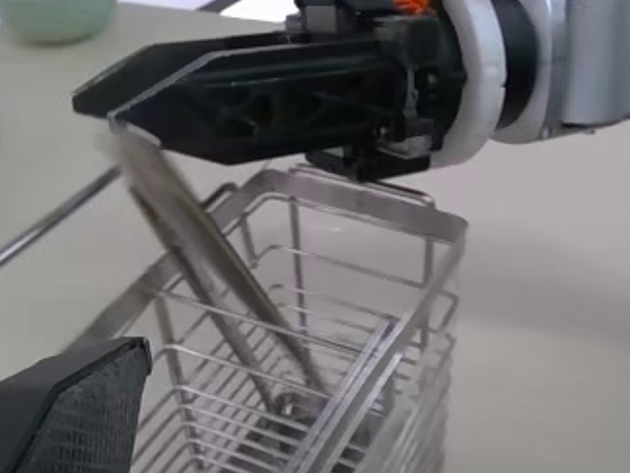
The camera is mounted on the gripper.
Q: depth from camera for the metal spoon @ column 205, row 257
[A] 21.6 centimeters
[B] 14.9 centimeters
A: [A]
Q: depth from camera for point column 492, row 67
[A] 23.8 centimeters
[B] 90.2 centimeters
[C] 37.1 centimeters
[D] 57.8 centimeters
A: [A]
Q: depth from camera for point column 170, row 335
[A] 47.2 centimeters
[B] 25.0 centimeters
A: [B]
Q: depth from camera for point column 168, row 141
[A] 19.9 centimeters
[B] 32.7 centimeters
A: [A]
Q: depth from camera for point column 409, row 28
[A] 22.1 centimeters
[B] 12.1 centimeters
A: [A]
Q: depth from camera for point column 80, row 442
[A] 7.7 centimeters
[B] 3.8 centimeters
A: [A]
